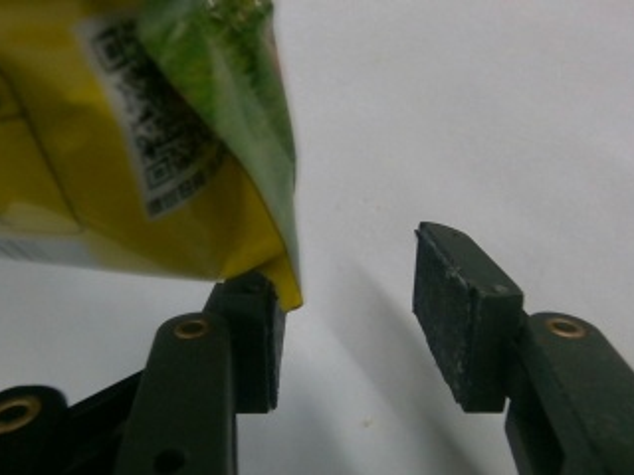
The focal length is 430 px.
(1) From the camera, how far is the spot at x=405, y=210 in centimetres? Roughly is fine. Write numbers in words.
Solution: fifteen centimetres
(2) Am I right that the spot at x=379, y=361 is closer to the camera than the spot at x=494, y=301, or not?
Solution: no
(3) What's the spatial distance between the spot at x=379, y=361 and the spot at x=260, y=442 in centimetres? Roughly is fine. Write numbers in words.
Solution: four centimetres
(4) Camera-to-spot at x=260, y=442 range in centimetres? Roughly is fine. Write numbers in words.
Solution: twelve centimetres
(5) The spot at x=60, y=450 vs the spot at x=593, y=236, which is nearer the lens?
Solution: the spot at x=60, y=450
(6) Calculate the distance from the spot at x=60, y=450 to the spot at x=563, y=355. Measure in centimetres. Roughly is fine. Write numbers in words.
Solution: seven centimetres
